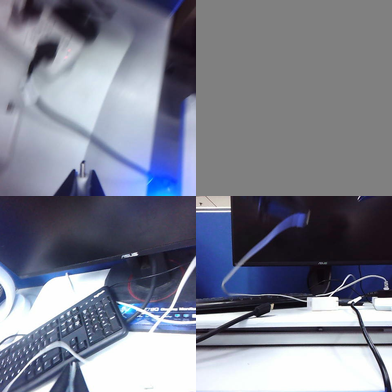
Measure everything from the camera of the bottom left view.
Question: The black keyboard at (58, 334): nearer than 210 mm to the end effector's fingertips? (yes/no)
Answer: No

